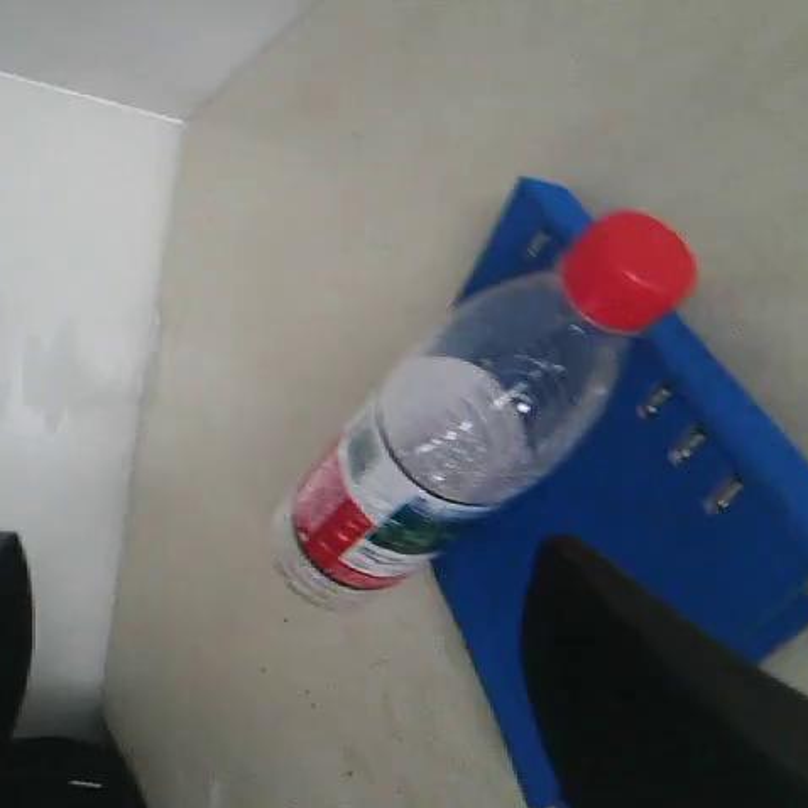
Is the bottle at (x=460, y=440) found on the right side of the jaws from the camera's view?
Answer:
yes
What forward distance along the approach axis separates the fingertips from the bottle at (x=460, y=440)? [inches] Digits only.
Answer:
5.9
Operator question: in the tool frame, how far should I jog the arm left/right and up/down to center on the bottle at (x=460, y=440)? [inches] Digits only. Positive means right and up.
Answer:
2.4, -1.8
